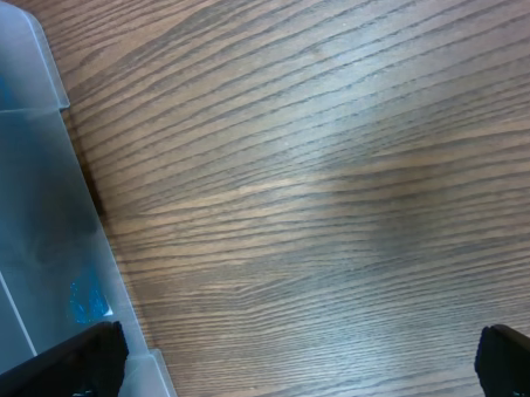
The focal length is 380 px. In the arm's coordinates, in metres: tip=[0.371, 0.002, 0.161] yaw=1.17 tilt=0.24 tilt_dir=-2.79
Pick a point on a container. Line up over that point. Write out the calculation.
Container: at (0, 231)
Where the gripper would land: (343, 194)
Error right in the image ≈ -0.200 m
Error up in the image ≈ -0.015 m
Image right, in the arm's axes = (cos(yaw), sin(yaw)) = (cos(1.17), sin(1.17)) = (0.390, 0.921)
Image up, in the arm's axes = (-sin(yaw), cos(yaw)) = (-0.921, 0.390)
Move = error right × image right + error up × image up = -0.200 × (0.390, 0.921) + (-0.015) × (-0.921, 0.390) = (-0.064, -0.190) m
Target = tip + move = (0.371, 0.002) + (-0.064, -0.190) = (0.307, -0.188) m
Length of the move = √((-0.064)² + (-0.190)²) = 0.200 m
Already lined up (within 0.02 m)? 0.200 ≥ 0.02, so no
